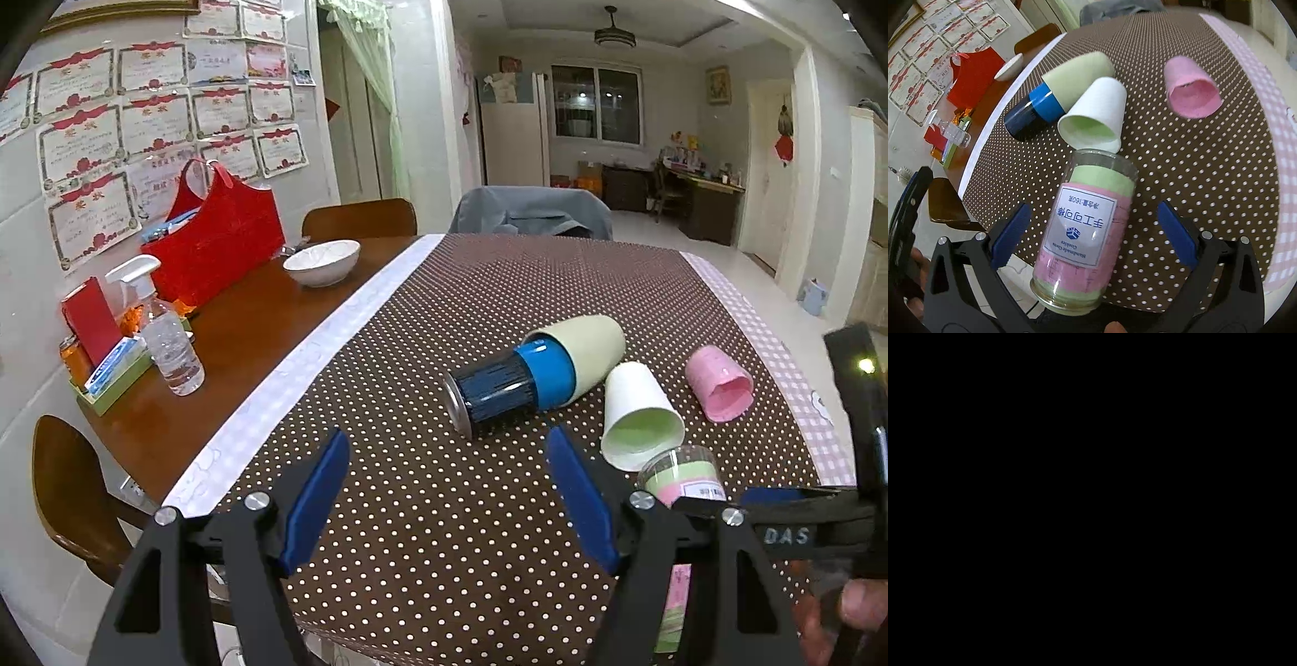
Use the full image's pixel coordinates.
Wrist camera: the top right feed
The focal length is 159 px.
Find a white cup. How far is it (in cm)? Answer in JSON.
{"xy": [1095, 115], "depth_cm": 14.4}
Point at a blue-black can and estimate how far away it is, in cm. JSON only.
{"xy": [1032, 113], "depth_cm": 22.0}
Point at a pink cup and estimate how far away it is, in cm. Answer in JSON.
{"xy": [1191, 90], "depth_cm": 16.3}
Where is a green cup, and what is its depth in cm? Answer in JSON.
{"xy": [1078, 69], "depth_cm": 20.4}
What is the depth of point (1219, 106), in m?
0.13
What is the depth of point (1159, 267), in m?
0.11
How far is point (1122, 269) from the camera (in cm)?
12.7
